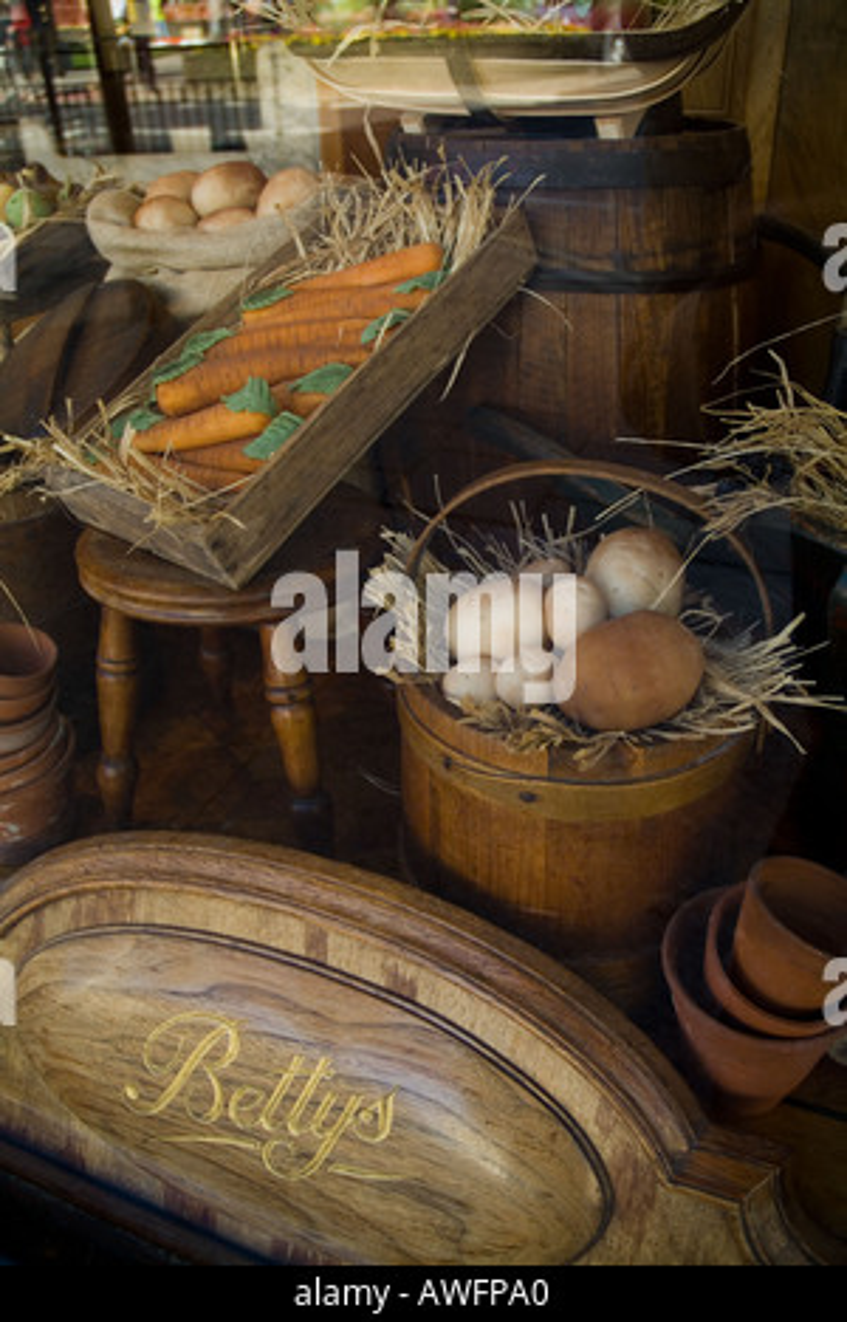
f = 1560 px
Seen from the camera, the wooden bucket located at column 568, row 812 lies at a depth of 101.3cm.
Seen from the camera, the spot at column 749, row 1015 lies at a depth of 93.9cm.
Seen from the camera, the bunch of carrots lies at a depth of 123.6cm.
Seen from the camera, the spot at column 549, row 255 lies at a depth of 119.6cm.
